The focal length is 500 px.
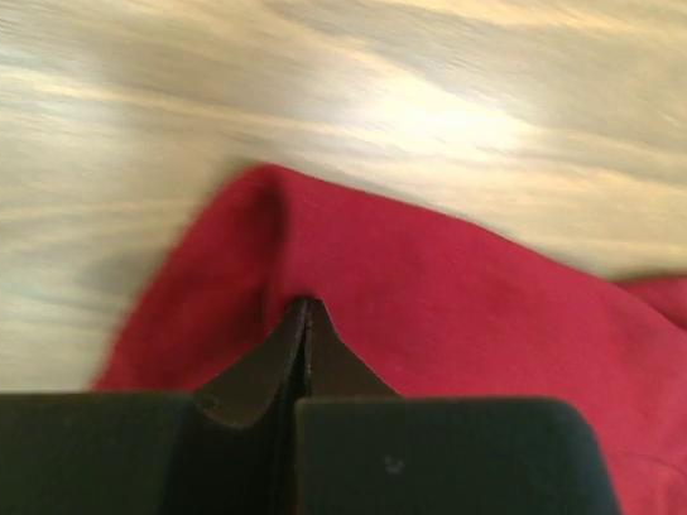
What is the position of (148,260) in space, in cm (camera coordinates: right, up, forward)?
(-5.5, -0.1, 13.6)

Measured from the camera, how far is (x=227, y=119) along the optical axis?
0.132 m

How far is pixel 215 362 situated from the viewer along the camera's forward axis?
149 mm

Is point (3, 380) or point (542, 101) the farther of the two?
point (542, 101)

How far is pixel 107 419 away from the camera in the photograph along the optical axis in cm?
3.2

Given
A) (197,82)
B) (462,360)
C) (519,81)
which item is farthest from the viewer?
(462,360)

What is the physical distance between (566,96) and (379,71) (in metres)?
0.066

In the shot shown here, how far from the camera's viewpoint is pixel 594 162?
0.564ft

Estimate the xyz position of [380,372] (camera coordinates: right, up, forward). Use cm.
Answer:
(1.2, -3.9, 16.8)

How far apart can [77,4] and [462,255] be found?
0.421 feet

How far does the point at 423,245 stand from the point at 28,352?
4.69 inches

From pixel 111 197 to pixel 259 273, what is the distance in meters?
0.045

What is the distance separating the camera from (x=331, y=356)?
98 millimetres

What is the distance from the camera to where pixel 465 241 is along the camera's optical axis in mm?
162

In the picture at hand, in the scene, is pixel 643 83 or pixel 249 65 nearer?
pixel 249 65

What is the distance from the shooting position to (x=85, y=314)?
0.135 meters

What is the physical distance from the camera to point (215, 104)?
129 mm

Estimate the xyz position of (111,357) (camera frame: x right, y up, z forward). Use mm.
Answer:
(-67, -29, 140)

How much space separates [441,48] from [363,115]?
0.030 meters

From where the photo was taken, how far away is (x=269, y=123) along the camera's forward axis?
0.135 metres

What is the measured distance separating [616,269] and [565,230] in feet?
0.105

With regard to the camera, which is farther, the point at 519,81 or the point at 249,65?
the point at 519,81

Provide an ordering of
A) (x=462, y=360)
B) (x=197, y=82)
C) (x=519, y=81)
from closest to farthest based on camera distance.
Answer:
(x=197, y=82)
(x=519, y=81)
(x=462, y=360)
